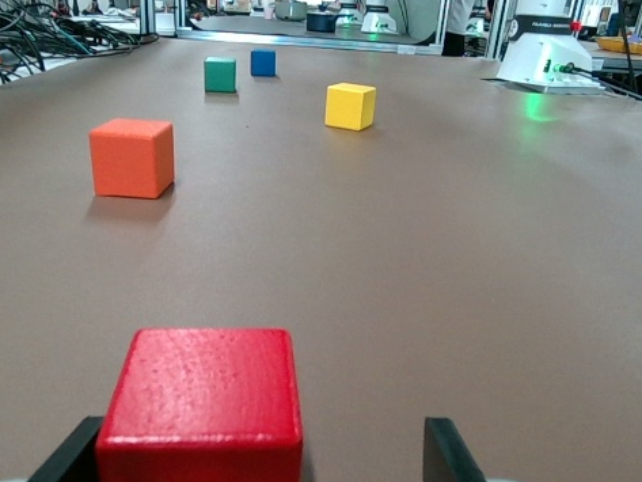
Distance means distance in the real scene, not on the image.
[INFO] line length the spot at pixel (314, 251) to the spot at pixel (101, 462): 0.217 m.
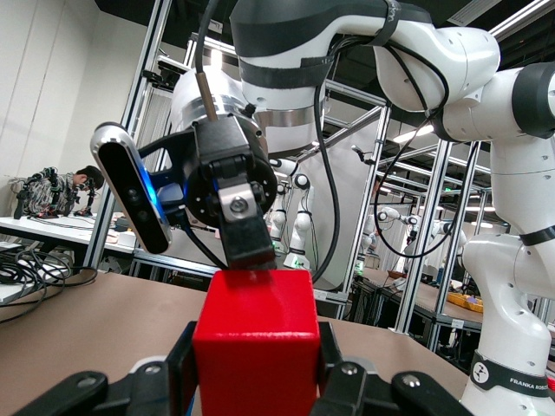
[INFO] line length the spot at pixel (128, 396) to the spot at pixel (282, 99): 0.295 m.
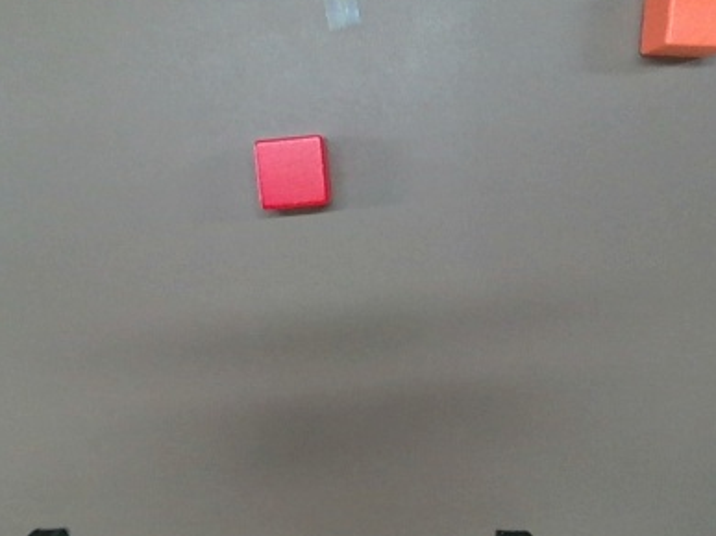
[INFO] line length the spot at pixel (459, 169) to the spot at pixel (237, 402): 0.256 m.
